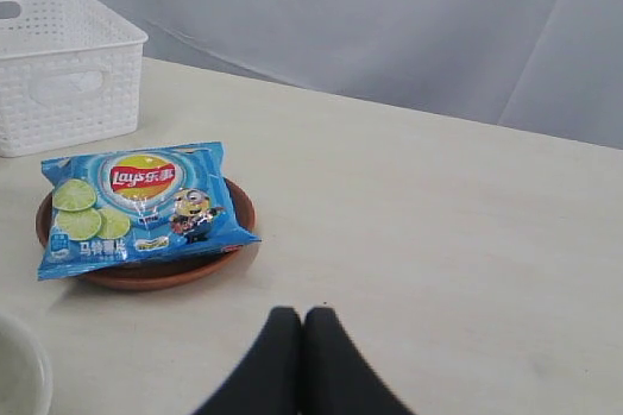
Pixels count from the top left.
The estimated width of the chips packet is 11.3 cm.
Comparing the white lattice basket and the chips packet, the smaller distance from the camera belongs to the chips packet.
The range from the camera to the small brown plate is 38.1 cm.
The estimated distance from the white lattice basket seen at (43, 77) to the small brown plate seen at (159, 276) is 20.9 cm.
